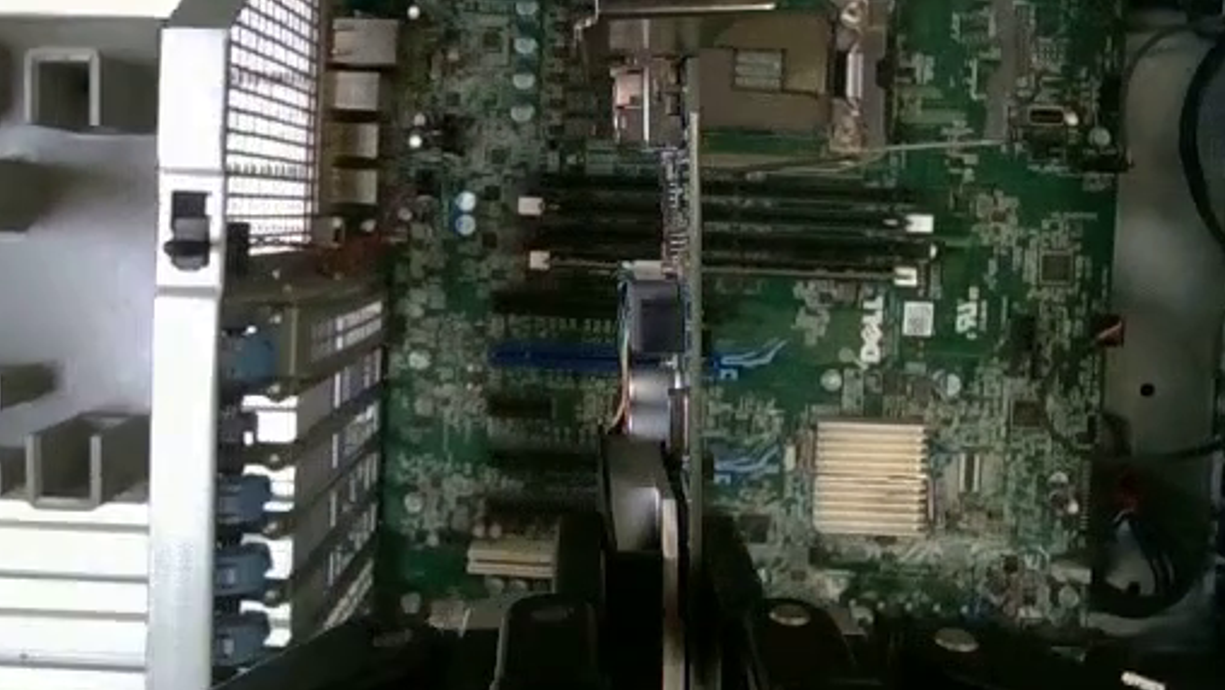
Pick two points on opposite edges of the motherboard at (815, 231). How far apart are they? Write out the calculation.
True size ≈ 29.9 cm
Endpoints: (338, 219), (1109, 239)
Size in the image = sqrt((1109 - 338)^2 + (239 - 219)^2) = 771 px
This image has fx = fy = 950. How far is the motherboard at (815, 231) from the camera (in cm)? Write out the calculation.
Distance from the camera = focal length * true size / size in the image = 950 * 29.9 / 771 = 36.8 cm
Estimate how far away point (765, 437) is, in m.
0.38
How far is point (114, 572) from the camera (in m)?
0.41
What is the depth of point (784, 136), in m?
0.37
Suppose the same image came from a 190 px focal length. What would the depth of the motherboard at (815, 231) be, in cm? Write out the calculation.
Distance from the camera = focal length * true size / size in the image = 190 * 29.9 / 771 = 7.4 cm
